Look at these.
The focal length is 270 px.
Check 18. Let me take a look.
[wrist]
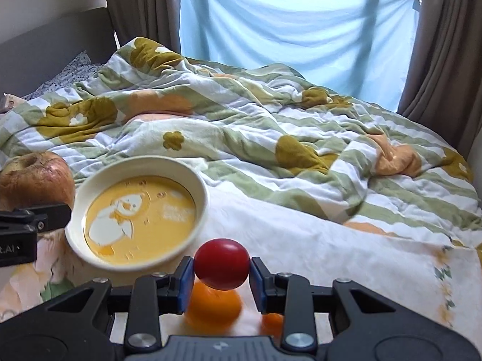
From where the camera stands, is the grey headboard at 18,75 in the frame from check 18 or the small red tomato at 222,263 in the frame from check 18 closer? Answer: small red tomato
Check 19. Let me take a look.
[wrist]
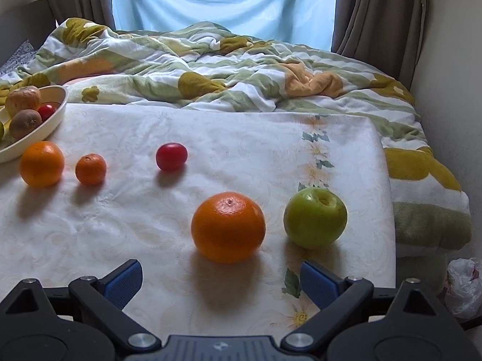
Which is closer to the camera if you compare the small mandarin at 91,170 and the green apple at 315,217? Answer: green apple
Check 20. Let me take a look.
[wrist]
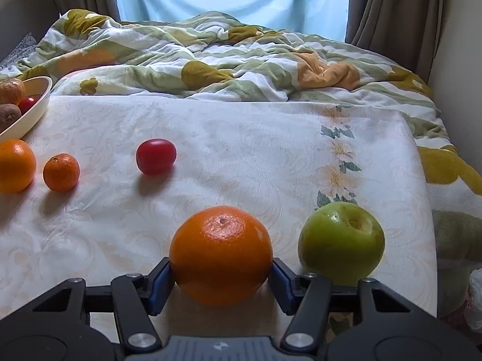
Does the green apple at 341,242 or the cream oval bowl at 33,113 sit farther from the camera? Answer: cream oval bowl
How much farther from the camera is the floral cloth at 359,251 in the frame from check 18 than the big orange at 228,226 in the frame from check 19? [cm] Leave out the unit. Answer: 12.6
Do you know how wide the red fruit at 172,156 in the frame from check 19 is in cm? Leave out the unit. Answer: 3.3
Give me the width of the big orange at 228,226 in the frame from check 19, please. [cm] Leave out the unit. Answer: 5.7
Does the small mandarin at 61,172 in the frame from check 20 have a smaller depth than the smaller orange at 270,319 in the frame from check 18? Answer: yes
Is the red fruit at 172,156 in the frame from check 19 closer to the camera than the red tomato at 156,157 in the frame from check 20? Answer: no
